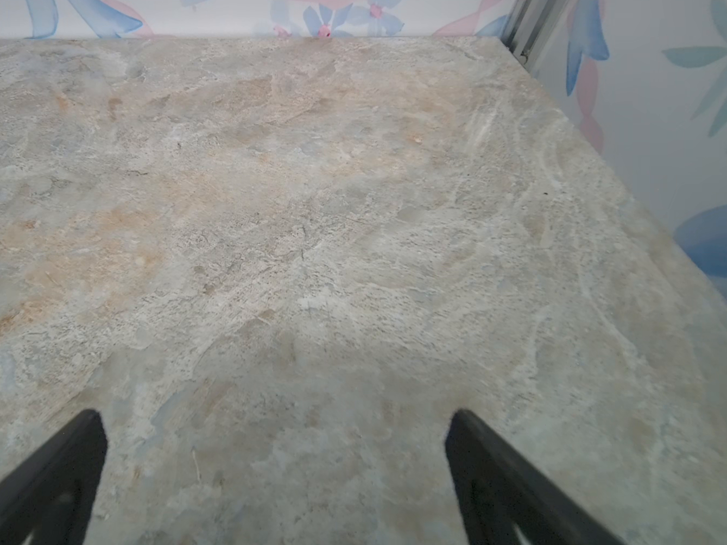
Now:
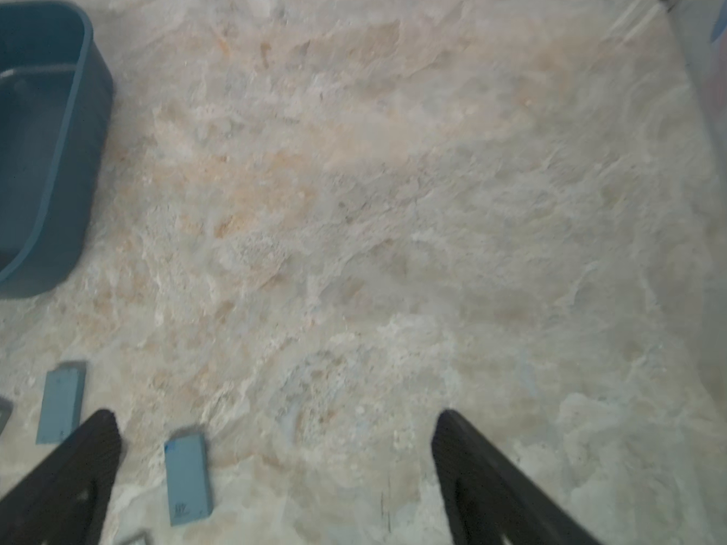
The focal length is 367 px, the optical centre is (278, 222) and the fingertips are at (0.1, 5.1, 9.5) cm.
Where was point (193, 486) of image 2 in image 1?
out of view
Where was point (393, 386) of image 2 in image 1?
out of view
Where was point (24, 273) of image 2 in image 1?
out of view
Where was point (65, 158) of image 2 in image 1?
out of view
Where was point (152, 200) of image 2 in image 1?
out of view
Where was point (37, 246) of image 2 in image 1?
out of view
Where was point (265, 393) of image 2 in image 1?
out of view
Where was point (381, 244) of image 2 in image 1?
[257, 319]
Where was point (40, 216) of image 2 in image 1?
out of view
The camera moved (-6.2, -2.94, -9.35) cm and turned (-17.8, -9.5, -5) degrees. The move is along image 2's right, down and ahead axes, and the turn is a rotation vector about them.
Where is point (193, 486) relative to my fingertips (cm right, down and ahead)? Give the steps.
Match in image 1: out of view, so can't triangulate
Depth ≈ 23.6 cm
Right of the camera ≈ -5.5 cm
Down from the camera ≈ 15.9 cm
Offset = (right, down, depth) - fingertips = (-5.5, 15.9, 23.6) - (0.1, 5.1, 9.5) = (-5.6, 10.8, 14.1) cm
If I closed now, would that point be between the fingertips? no
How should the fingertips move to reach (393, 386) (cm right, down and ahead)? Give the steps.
Match in image 1: out of view, so can't triangulate
Depth ≈ 25.2 cm
Right of the camera ≈ 7.9 cm
Down from the camera ≈ 10.5 cm
Offset = (right, down, depth) - fingertips = (7.9, 10.5, 25.2) - (0.1, 5.1, 9.5) = (7.8, 5.4, 15.7) cm
If I closed now, would that point be between the fingertips? no
